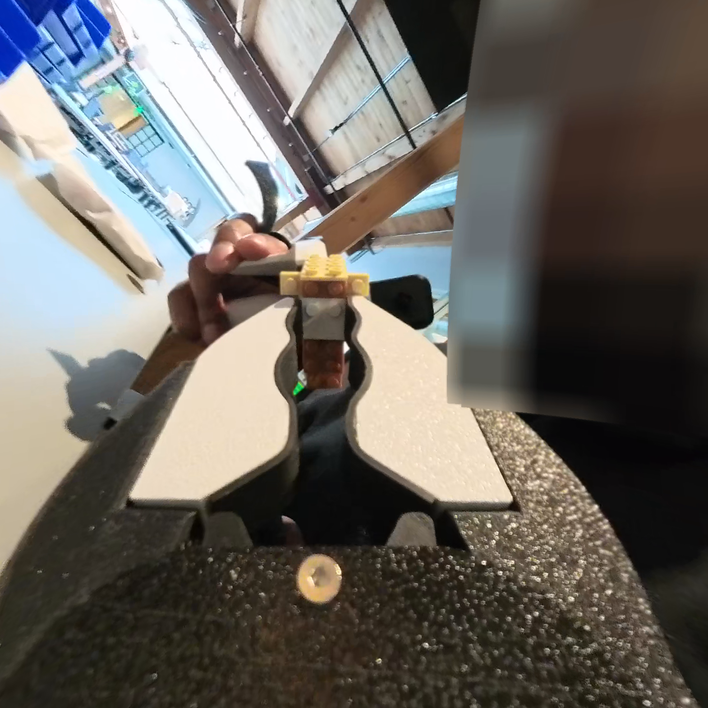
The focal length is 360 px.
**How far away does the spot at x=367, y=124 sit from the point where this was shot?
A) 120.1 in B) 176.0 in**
B)

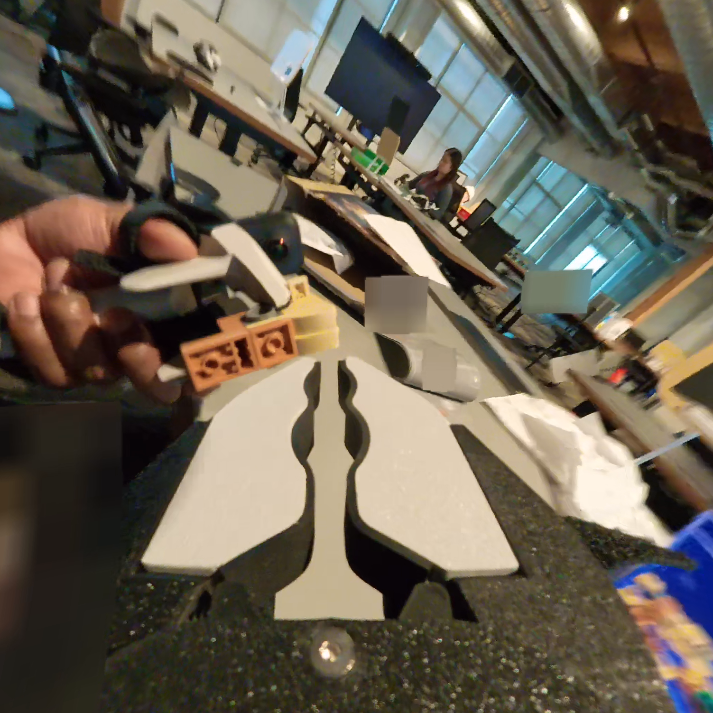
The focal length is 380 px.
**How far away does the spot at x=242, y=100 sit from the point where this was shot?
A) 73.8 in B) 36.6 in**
A)

